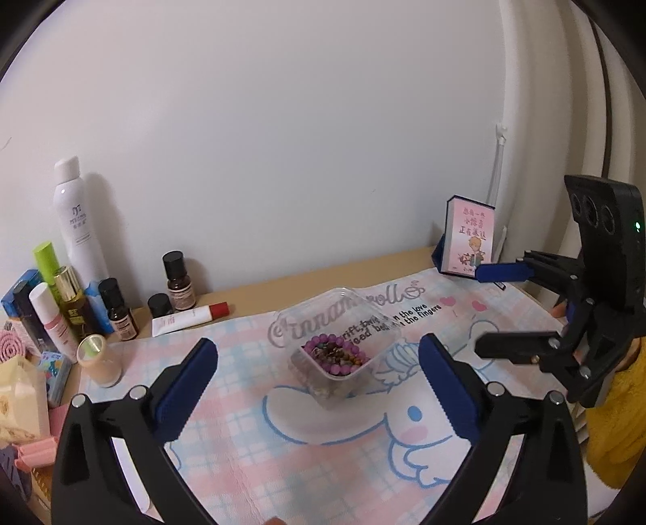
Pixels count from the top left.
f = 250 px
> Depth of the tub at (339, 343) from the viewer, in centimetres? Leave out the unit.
26
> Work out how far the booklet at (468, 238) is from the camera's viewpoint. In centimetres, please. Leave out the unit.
42
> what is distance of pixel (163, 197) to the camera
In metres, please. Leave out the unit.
0.28
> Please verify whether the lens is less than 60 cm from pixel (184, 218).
Yes.
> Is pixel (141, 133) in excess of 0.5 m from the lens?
No.
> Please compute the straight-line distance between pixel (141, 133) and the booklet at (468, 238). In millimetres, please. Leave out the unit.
571
